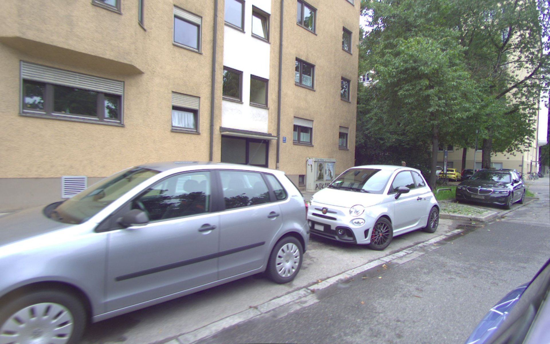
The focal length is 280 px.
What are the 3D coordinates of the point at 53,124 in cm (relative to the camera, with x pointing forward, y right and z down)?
(729, -557, -110)

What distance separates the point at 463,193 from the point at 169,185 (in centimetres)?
1202

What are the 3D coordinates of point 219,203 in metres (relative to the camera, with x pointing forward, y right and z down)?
(4.45, -0.82, 0.52)

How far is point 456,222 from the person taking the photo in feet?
25.6

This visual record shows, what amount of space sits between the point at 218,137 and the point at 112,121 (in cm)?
358

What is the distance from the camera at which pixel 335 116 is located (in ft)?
52.5

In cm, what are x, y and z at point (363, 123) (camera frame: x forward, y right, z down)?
(2472, 797, -382)

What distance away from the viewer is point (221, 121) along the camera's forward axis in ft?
35.4

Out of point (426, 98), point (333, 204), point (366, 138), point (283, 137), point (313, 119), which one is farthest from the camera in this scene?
point (366, 138)

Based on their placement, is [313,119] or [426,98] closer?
[426,98]

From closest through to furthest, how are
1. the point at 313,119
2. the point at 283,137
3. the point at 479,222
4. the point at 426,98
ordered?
1. the point at 479,222
2. the point at 426,98
3. the point at 283,137
4. the point at 313,119

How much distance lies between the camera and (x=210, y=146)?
34.4 feet

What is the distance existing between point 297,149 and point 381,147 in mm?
12123

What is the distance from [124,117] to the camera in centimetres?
843

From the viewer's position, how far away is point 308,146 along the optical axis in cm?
1448

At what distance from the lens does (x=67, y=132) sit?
295 inches

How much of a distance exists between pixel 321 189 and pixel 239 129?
20.4 feet

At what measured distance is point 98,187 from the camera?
3.32 meters

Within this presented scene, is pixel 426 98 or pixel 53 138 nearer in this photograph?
pixel 53 138

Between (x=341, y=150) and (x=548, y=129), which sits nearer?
(x=341, y=150)

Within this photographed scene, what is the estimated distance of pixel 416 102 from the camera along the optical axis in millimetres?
12091

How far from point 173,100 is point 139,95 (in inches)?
44.4

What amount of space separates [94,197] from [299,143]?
11226 millimetres
